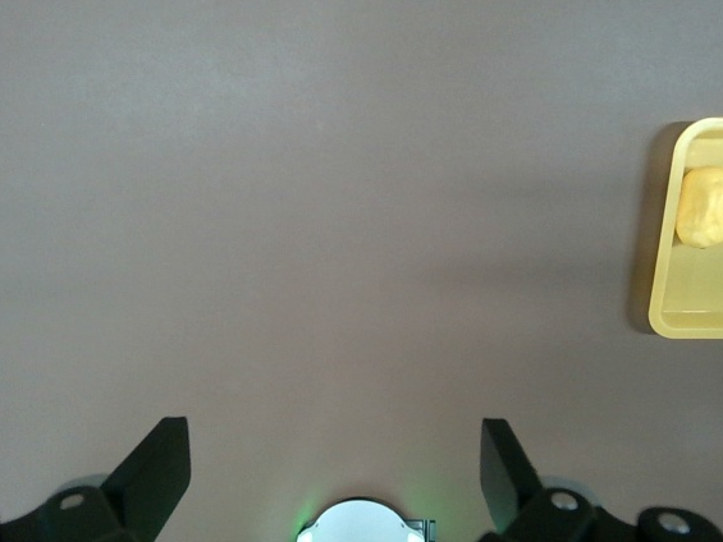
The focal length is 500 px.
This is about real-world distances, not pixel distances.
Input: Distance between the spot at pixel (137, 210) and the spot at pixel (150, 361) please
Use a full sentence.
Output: The spot at pixel (150, 361) lies at a distance from the spot at pixel (137, 210) of about 20.4 centimeters.
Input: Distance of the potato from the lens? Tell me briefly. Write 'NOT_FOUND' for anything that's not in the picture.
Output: From the lens, the potato is about 54.1 centimeters away.
